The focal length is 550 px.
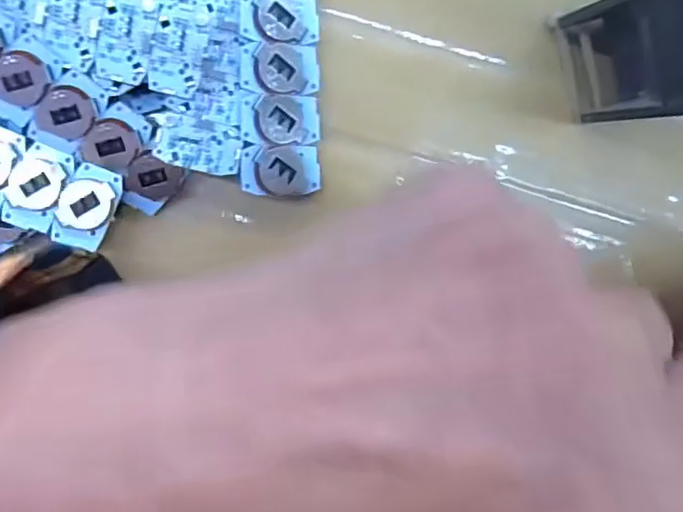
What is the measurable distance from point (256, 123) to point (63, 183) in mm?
71

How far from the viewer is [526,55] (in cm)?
21.3

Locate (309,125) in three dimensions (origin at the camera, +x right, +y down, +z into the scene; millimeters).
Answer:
(-12, -48, 199)

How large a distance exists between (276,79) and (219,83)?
0.021 meters

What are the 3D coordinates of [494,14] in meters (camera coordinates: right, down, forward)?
(0.057, -0.092, 0.210)

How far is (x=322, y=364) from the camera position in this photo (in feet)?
0.344

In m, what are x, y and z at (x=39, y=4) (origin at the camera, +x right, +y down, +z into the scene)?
(-0.100, -0.083, 0.164)

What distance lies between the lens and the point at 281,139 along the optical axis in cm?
19.2

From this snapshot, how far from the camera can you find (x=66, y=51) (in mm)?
170

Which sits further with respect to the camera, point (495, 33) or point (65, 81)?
point (495, 33)

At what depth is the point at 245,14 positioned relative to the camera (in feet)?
0.600

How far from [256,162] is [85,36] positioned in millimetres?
72

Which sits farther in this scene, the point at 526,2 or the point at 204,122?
the point at 526,2

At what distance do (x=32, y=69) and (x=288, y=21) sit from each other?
0.089m

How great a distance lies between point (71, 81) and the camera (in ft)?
0.566

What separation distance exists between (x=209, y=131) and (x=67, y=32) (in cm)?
5.8

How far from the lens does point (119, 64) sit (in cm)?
17.4

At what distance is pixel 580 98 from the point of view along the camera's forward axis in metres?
0.212

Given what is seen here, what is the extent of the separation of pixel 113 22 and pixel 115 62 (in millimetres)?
13

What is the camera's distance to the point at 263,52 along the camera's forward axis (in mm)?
186
